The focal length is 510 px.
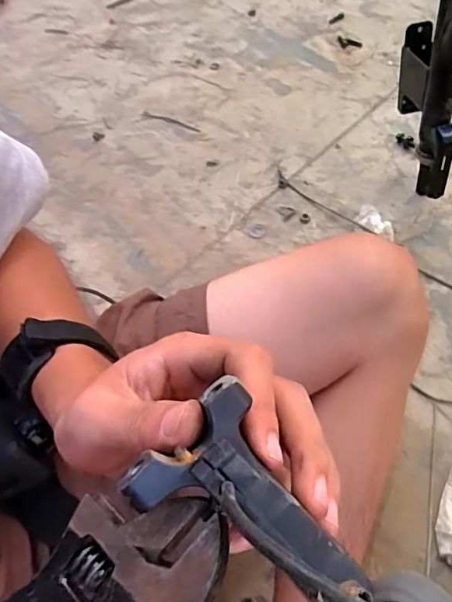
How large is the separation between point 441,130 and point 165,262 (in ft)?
1.425

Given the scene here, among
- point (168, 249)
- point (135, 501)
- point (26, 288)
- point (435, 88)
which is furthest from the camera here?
point (168, 249)

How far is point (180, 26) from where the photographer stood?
1.042 meters

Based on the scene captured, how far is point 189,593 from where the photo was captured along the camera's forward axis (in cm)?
16.3

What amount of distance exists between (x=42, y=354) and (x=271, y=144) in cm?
66.0

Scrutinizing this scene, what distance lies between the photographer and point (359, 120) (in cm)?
87.2

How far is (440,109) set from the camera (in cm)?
65.1

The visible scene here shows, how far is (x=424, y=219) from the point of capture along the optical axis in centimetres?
74.6

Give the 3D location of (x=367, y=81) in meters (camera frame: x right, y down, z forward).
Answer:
(0.269, -0.412, 0.919)

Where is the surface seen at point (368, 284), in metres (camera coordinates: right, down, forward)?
(0.112, -0.013, 0.379)

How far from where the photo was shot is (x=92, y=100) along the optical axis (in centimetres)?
97.3

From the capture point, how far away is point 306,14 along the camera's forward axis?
102.4cm

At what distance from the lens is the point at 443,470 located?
54.8 cm

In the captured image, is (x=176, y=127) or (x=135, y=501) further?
(x=176, y=127)

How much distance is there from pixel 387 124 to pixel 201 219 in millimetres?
373

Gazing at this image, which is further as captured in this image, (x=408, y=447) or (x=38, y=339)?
(x=408, y=447)

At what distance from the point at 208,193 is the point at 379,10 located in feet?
1.910

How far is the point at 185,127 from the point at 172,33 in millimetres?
263

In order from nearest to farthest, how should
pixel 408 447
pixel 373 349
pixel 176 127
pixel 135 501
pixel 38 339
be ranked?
pixel 135 501 < pixel 38 339 < pixel 373 349 < pixel 408 447 < pixel 176 127

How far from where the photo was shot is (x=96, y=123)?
93.5cm

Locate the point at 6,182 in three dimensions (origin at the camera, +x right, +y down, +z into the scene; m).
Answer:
(-0.134, -0.075, 0.346)

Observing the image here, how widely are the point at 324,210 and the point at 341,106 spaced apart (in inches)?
9.64

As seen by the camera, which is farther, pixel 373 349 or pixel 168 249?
pixel 168 249
